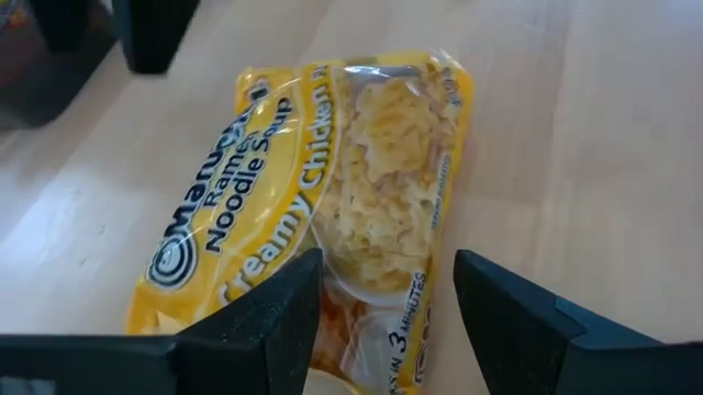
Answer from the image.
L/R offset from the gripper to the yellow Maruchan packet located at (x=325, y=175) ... 0.8 in to the left.
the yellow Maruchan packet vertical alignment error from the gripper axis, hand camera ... 0.9 in up.
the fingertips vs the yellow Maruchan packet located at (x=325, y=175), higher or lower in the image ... Lower.
